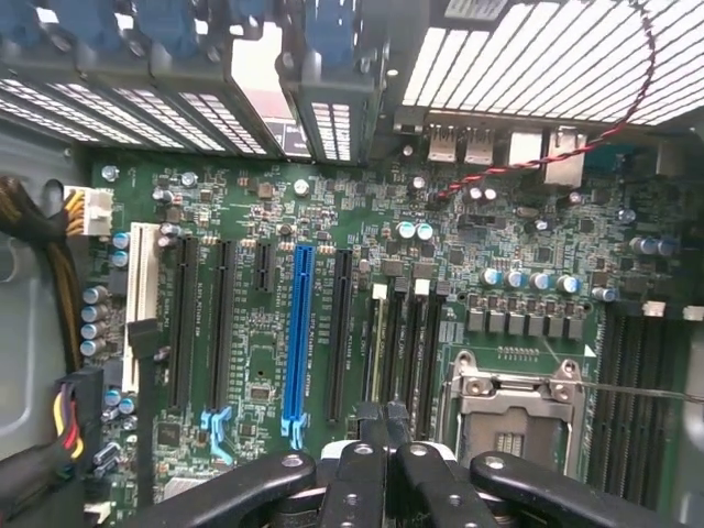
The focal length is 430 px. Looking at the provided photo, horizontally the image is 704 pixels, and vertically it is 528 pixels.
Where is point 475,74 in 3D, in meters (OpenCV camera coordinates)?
(0.044, -0.068, 0.151)

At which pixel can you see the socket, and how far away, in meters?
[516,406], 0.228 meters

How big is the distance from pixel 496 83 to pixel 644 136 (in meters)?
0.093

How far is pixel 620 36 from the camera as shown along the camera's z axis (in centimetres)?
11.8

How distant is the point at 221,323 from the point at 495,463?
0.160 m

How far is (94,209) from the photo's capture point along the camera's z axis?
208 mm

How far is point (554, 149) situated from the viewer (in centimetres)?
19.7

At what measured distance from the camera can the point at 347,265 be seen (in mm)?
219

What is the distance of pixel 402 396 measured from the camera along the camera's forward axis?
0.750ft

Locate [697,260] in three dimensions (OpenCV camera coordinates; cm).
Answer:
(18.5, -0.5, 22.8)

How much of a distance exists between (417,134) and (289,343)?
0.123m

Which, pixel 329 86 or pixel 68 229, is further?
pixel 68 229

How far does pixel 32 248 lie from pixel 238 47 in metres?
0.146

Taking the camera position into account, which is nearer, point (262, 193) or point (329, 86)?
point (329, 86)

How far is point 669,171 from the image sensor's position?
0.202m

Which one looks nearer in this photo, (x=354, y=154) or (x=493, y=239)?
(x=354, y=154)

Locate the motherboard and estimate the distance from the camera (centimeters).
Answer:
(253, 331), 23.0 centimeters

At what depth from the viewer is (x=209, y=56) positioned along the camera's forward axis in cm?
11.6

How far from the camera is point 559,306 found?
0.751 ft
